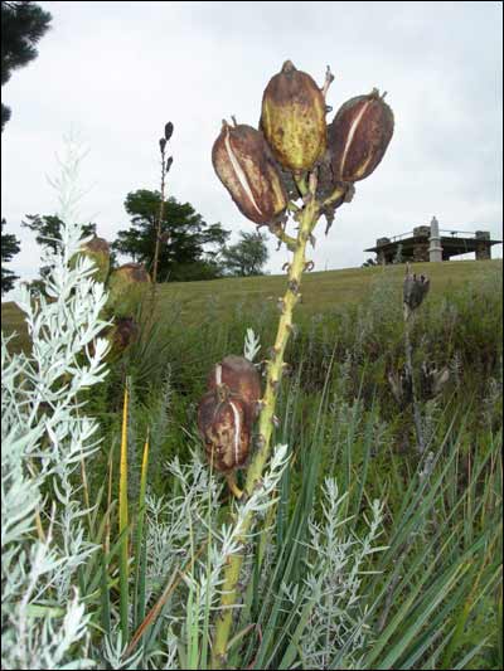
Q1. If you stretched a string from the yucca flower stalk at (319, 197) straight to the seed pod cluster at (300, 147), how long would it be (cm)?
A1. about 3.6 centimetres

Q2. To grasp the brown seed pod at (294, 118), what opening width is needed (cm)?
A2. about 3.5 centimetres

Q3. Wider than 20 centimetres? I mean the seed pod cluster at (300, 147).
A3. no

